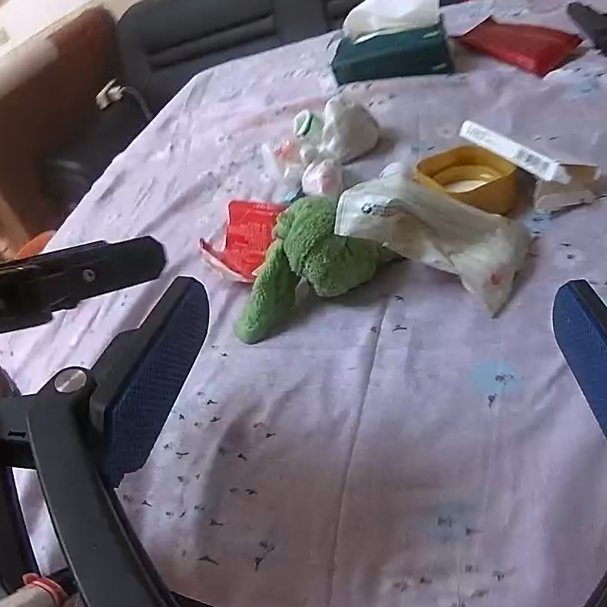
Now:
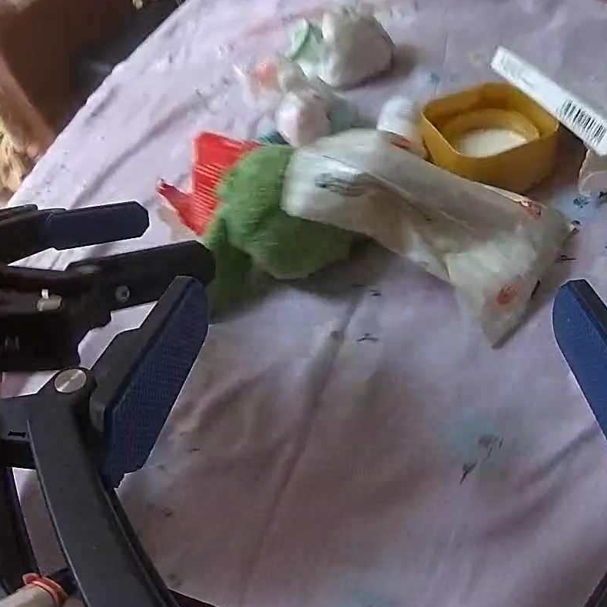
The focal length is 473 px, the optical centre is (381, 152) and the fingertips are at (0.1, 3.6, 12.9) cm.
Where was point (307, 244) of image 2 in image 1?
[350, 263]
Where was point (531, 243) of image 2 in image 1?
[508, 241]
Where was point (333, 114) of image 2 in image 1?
[345, 178]
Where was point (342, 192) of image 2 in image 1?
[380, 214]
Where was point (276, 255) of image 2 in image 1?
[328, 272]
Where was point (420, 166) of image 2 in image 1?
[430, 194]
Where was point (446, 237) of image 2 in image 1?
[450, 244]
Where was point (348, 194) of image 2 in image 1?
[385, 215]
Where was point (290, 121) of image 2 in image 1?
[314, 182]
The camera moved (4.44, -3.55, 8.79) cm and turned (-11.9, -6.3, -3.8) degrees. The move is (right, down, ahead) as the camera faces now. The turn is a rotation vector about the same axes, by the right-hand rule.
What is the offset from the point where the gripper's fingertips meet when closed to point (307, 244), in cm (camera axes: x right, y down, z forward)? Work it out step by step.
Same point in image 1: (350, 263)
Lens distortion: small
Without the rotation = (350, 263) rotated by (11.9, 6.3, 3.8) degrees = (398, 162)
Parallax in x = 398 - 307 = 91 px
Pixels from centre = 398 - 381 = 17 px
Depth = (focal length * move right - pixels from centre * move ahead) / parallax = (473 * 4.44 - 17 * 8.79) / 91 = (2100.12 - 149.43) / 91 = 1950.69 / 91 = 21.4 cm
Right of the camera = (x - centre x) * depth / focal length = (307 - 381) * 21.4 / 473 = -3.3 cm
Down from the camera = (y - centre y) * depth / focal length = (244 - 152) * 21.4 / 473 = 4.2 cm
Offset = (right, down, depth) - fingertips = (-3.3, 4.2, 21.4) - (0.1, 3.6, 12.9) = (-3.4, 0.6, 8.5) cm
Between the fingers? no
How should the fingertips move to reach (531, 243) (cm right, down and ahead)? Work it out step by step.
Same point in image 1: (508, 241)
Lens distortion: small
Without the rotation = (508, 241) rotated by (11.9, 6.3, 3.8) degrees = (560, 153)
Parallax in y = 153 - 243 = -90 px
Pixels from centre = 153 - 152 = 1 px
Depth = (focal length * move down - pixels from centre * move ahead) / parallax = (473 * (-3.55) - 1 * 8.79) / (-90) = (-1679.15 - 8.79) / (-90) = -1687.94 / (-90) = 18.8 cm
Right of the camera ~ 6.3 cm
Down from the camera ~ 3.8 cm
Offset = (right, down, depth) - fingertips = (6.3, 3.8, 18.8) - (0.1, 3.6, 12.9) = (6.2, 0.2, 5.9) cm
Between the fingers? no
